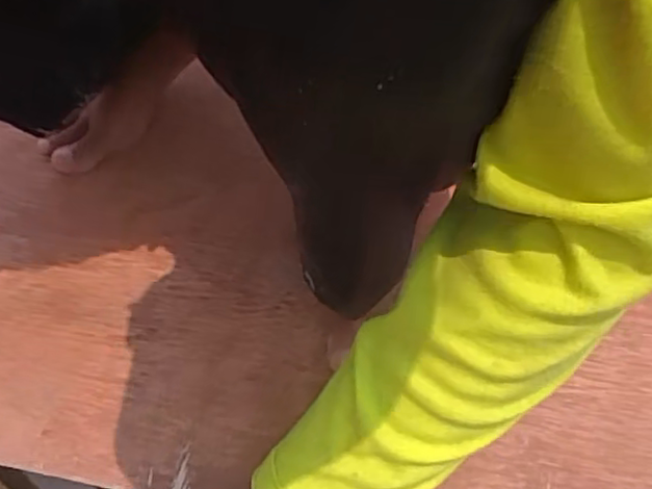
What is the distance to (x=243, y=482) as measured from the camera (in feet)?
1.420

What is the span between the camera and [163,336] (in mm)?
499

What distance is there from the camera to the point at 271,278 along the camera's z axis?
1.754ft

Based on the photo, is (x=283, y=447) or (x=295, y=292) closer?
(x=283, y=447)

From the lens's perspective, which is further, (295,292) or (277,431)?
(295,292)

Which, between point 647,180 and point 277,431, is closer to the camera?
point 647,180

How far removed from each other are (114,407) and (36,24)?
0.251 m

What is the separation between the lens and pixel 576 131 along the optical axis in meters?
0.217

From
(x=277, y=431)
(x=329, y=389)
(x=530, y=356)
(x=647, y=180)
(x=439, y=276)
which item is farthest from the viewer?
(x=277, y=431)

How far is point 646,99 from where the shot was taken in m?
0.196

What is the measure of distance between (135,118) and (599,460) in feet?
1.482

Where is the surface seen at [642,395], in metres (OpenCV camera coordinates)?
(0.223, 0.109, 0.491)

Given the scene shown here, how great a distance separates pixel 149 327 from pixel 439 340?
28.1 centimetres

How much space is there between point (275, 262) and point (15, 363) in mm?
203

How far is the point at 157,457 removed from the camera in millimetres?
439

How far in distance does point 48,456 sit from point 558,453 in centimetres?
33.8

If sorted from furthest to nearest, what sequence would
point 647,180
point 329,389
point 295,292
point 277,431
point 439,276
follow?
1. point 295,292
2. point 277,431
3. point 329,389
4. point 439,276
5. point 647,180

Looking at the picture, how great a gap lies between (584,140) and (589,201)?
27mm

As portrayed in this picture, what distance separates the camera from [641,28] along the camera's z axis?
0.609 ft

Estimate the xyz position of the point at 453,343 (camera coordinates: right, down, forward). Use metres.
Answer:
(0.051, 0.041, 0.280)

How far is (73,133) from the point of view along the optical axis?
23.78 inches

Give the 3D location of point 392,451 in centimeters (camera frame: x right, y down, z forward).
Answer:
(2.9, 9.3, 30.5)

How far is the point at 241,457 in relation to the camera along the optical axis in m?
0.441
